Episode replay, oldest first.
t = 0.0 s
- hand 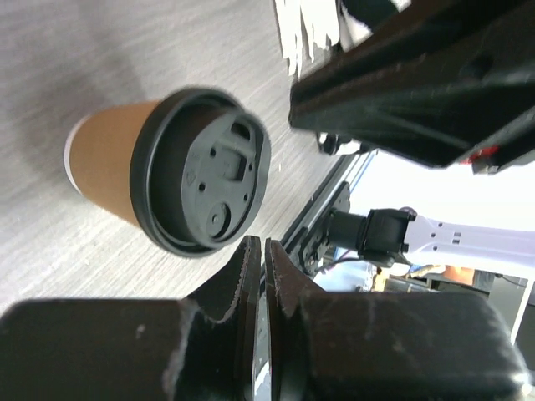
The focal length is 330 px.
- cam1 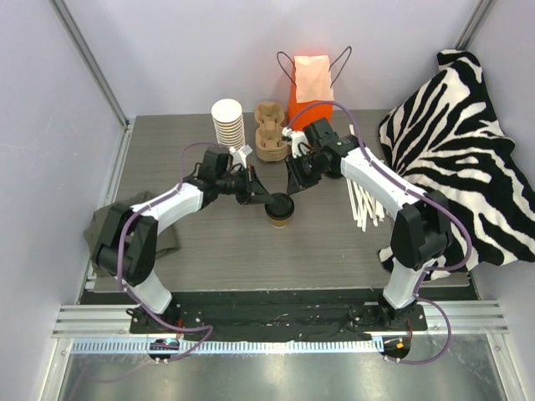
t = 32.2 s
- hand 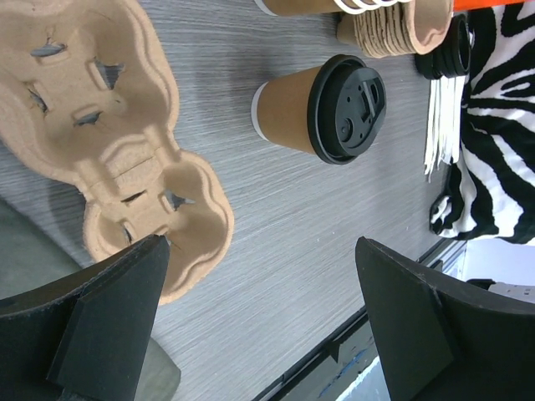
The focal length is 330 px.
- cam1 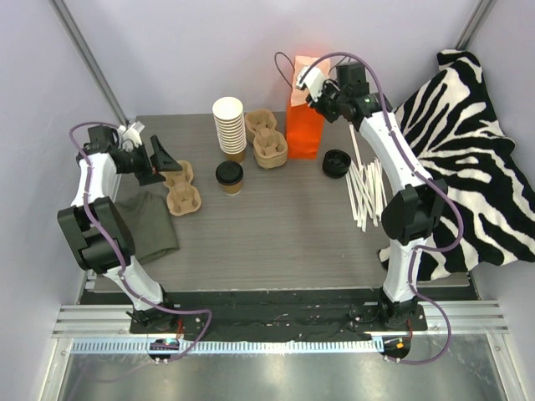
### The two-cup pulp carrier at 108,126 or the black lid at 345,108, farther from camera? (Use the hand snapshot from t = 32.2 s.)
the black lid

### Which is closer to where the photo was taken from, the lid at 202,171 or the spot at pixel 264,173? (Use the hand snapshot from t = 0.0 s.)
the lid at 202,171

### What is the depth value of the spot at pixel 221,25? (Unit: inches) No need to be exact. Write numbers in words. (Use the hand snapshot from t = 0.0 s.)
eleven inches

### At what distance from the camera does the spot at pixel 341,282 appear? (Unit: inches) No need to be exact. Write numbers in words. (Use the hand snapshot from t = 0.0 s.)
twenty-eight inches

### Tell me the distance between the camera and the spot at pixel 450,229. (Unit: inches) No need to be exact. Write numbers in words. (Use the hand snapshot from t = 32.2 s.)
twenty-nine inches

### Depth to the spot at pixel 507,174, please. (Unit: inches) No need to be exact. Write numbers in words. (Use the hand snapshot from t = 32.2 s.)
twenty-six inches

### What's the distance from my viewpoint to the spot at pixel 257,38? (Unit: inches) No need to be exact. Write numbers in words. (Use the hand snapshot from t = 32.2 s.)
twelve inches

